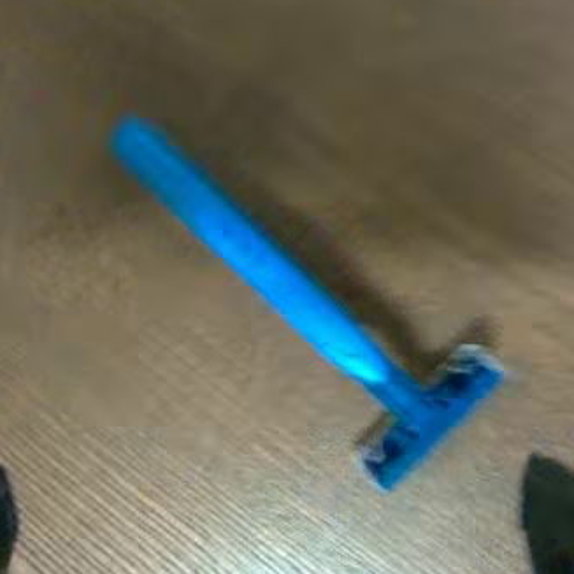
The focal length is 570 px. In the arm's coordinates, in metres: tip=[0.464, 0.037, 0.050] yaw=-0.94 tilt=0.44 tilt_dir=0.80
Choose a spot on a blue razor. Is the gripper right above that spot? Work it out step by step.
Blue razor: at (429, 409)
Spot straight below the gripper: (263, 424)
Error right in the picture ≈ 0.040 m
Error up in the picture ≈ 0.008 m
Picture right, in the arm's axes = (cos(yaw), sin(yaw)) = (cos(-0.94), sin(-0.94)) = (0.590, -0.808)
Picture up, in the arm's axes = (-sin(yaw), cos(yaw)) = (0.808, 0.590)
Move = error right × picture right + error up × picture up = 0.040 × (0.590, -0.808) + 0.008 × (0.808, 0.590) = (0.030, -0.028) m
Target = tip + move = (0.464, 0.037) + (0.030, -0.028) = (0.494, 0.009) m
Distance to move = √(0.030² + (-0.028)²) = 0.041 m
Lined up (within 0.02 m)? 0.041 ≥ 0.02, so no
